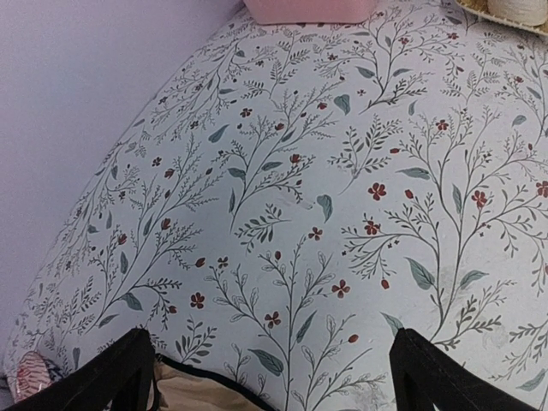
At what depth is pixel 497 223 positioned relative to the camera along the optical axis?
0.644 ft

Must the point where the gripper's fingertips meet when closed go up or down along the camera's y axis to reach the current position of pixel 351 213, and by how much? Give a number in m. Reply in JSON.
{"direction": "up", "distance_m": 0.041}

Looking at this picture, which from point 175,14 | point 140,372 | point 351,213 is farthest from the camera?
point 175,14

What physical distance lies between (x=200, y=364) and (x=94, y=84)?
431 mm

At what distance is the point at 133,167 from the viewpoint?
1.314 ft

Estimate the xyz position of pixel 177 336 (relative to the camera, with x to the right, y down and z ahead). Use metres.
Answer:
(-0.091, 0.130, 0.253)

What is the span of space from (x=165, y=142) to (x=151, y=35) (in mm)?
217

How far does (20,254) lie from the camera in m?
0.360

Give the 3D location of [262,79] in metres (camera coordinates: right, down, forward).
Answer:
(-0.013, -0.172, 0.387)

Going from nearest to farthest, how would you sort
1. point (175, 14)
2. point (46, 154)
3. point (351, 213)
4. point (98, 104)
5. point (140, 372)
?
point (140, 372) < point (351, 213) < point (46, 154) < point (98, 104) < point (175, 14)

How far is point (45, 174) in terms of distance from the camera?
36.8 cm

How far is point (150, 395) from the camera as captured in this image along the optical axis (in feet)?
0.715

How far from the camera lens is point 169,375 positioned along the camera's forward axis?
0.746ft

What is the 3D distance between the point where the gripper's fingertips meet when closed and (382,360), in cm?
14.1

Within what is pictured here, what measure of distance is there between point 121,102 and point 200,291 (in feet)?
1.189

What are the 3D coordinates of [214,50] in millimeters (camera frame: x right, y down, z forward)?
(-105, -278, 484)

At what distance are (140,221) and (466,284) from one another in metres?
0.354

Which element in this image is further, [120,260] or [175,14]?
[175,14]

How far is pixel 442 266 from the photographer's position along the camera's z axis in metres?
0.201

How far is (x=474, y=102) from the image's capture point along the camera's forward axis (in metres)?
0.254

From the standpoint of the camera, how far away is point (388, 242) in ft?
0.746

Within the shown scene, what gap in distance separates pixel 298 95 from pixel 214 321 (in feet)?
0.898

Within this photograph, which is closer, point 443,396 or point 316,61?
point 443,396

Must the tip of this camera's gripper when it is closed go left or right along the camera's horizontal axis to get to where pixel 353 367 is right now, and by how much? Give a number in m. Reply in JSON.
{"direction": "right", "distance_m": 0.062}

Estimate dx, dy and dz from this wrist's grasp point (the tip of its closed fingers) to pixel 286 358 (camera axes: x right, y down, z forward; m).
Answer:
(0.012, 0.075, 0.119)

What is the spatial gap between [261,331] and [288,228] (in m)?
0.096
